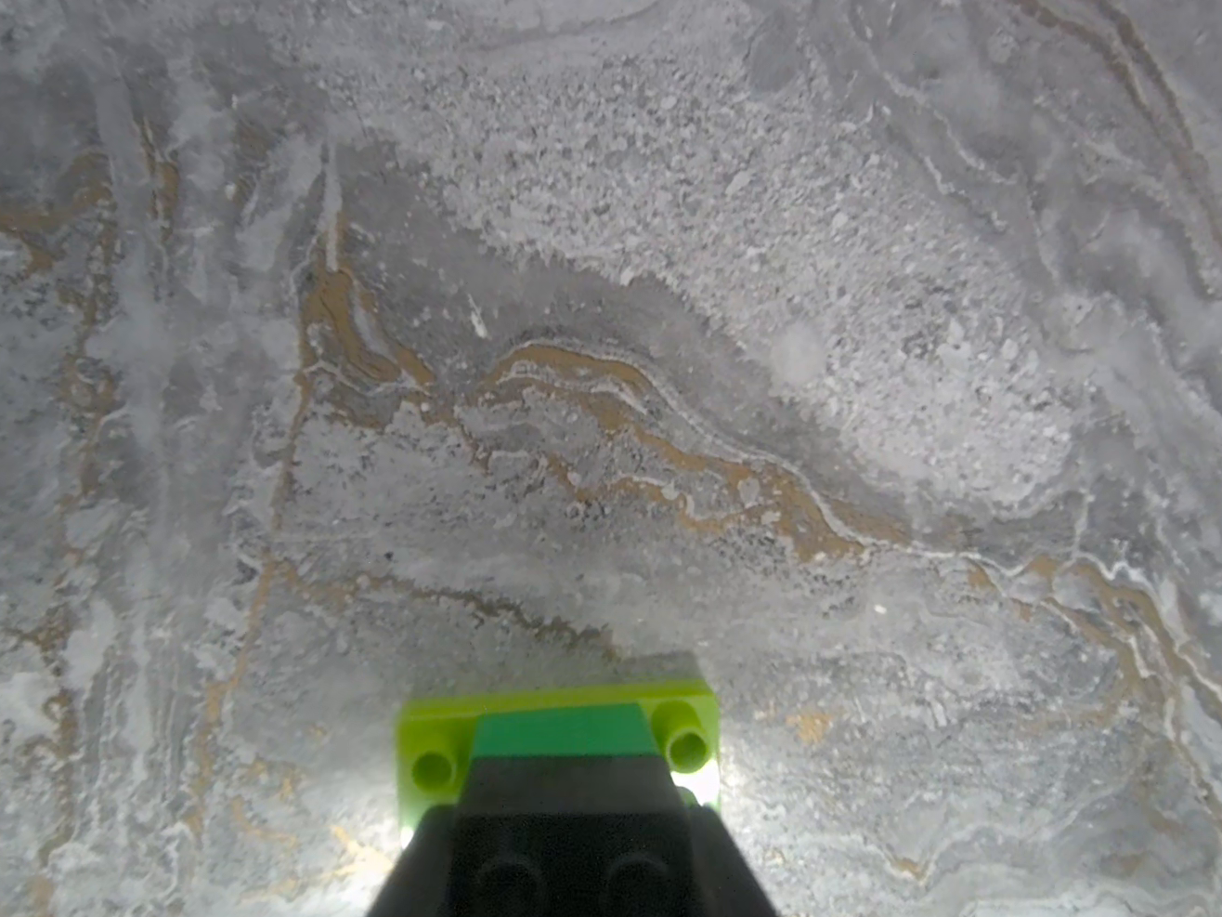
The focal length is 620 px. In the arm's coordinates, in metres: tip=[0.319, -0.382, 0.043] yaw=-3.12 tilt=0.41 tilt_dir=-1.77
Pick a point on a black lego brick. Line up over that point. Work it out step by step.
Black lego brick: pixel (569, 892)
Spot straight below the gripper: (575, 844)
Gap right in the image: about -0.003 m
Gap up in the image: about 0.002 m
Image right, in the arm's axes = (cos(yaw), sin(yaw)) = (cos(-3.12), sin(-3.12)) = (-1.000, -0.022)
Image up, in the arm's axes = (-sin(yaw), cos(yaw)) = (0.022, -1.000)
Move = gap right * image right + gap up * image up = -0.003 * (-1.000, -0.022) + 0.002 * (0.022, -1.000) = (0.003, -0.002) m
Goal = tip + move = (0.319, -0.382) + (0.003, -0.002) = (0.322, -0.384) m
Length of the move = sqrt(0.003^2 + (-0.002)^2) = 0.004 m
Lined up before moving (within 0.02 m)? 0.004 < 0.02, so yes
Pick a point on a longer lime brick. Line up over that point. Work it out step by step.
Longer lime brick: pixel (689, 727)
Spot straight below the gripper: (575, 844)
Gap right in the image: about 0.023 m
Gap up in the image: about 0.008 m
Image right, in the arm's axes = (cos(yaw), sin(yaw)) = (cos(-3.12), sin(-3.12)) = (-1.000, -0.022)
Image up, in the arm's axes = (-sin(yaw), cos(yaw)) = (0.022, -1.000)
Move = gap right * image right + gap up * image up = 0.023 * (-1.000, -0.022) + 0.008 * (0.022, -1.000) = (-0.023, -0.009) m
Goal = tip + move = (0.319, -0.382) + (-0.023, -0.009) = (0.296, -0.391) m
Length of the move = sqrt((-0.023)^2 + (-0.009)^2) = 0.025 m
Lined up before moving (within 0.02 m)? 0.025 >= 0.02, so no
